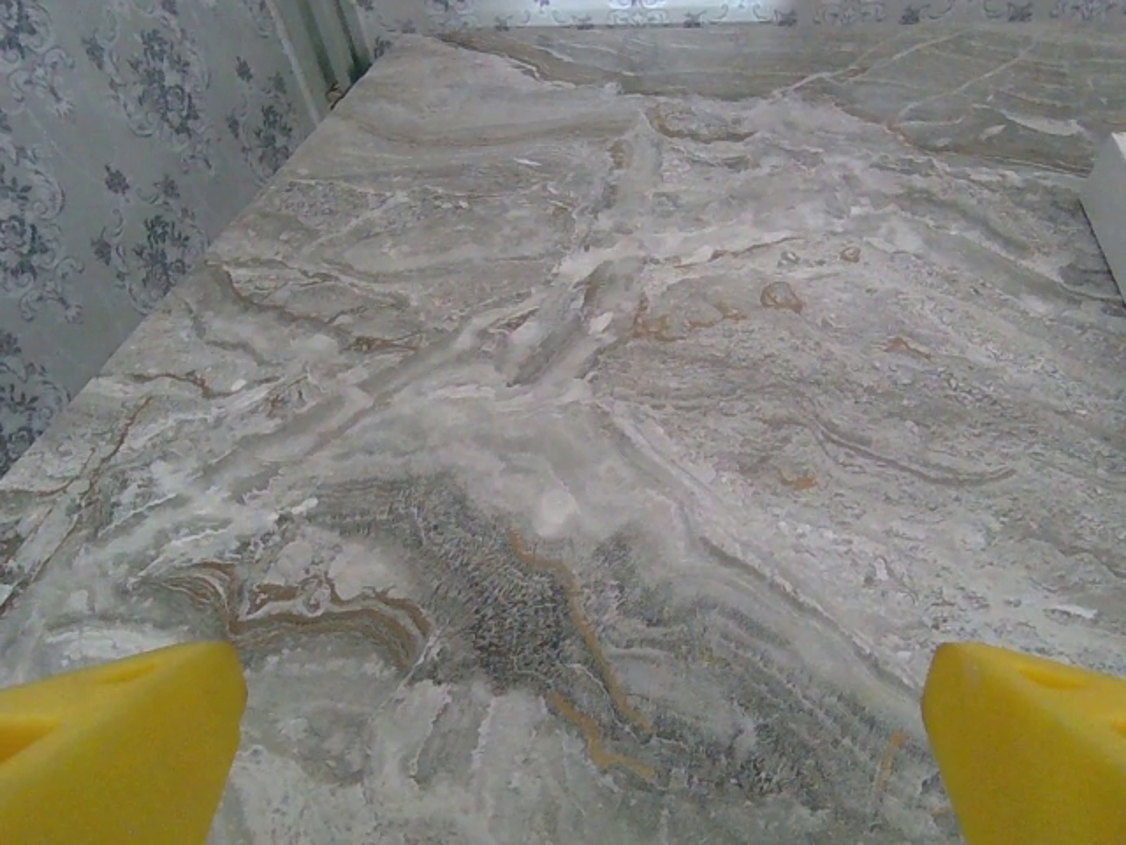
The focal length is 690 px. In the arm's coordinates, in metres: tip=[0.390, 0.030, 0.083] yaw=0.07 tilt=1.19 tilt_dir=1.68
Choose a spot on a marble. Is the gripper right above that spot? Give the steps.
Marble: pixel (651, 382)
Where the gripper would land: (611, 805)
Error right in the image ≈ 0.016 m
Error up in the image ≈ 0.118 m
Image right, in the arm's axes = (cos(yaw), sin(yaw)) = (cos(0.07), sin(0.07)) = (0.998, 0.070)
Image up, in the arm's axes = (-sin(yaw), cos(yaw)) = (-0.070, 0.998)
Move = error right × image right + error up × image up = 0.016 × (0.998, 0.070) + 0.118 × (-0.070, 0.998) = (0.008, 0.119) m
Target = tip + move = (0.390, 0.030) + (0.008, 0.119) = (0.398, 0.149) m
Distance to move = √(0.008² + 0.119²) = 0.119 m
Lined up (within 0.02 m)? 0.119 ≥ 0.02, so no
